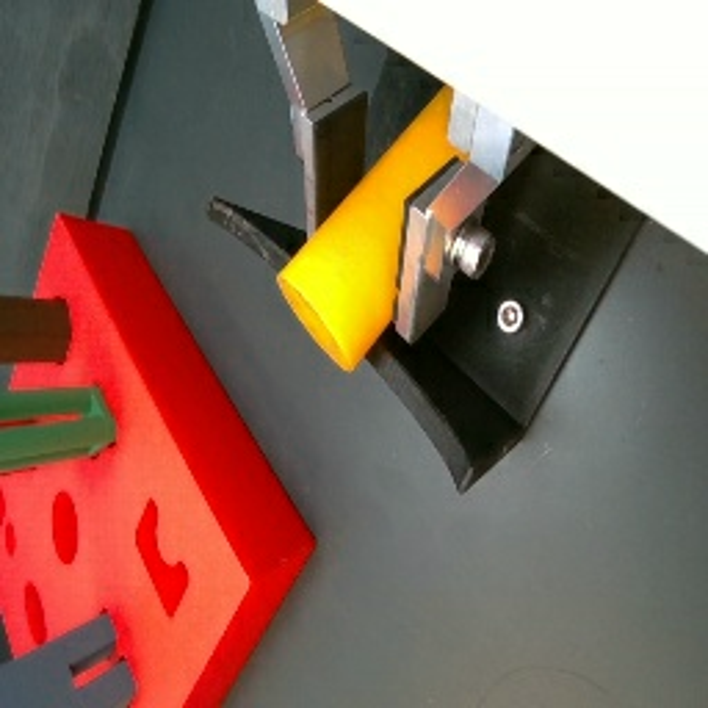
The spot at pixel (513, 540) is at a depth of 18 centimetres.
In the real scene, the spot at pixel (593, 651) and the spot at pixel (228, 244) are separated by 24 centimetres, point to point.
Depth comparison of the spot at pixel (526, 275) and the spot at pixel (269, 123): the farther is the spot at pixel (269, 123).
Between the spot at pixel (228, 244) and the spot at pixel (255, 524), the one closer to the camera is the spot at pixel (255, 524).
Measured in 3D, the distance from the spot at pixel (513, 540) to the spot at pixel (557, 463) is 3 centimetres.
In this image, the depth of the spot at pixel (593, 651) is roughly 16 centimetres.
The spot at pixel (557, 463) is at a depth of 17 centimetres.
